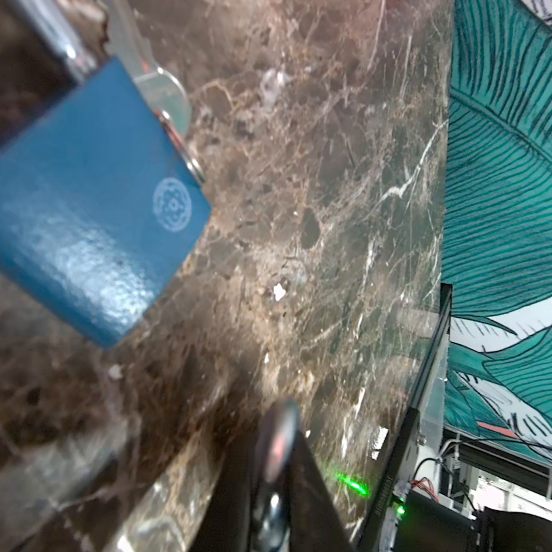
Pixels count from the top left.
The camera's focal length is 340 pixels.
Q1. Is the blue padlock at a distance of less than 0.2 m from the tips of the gripper fingers?
A1. yes

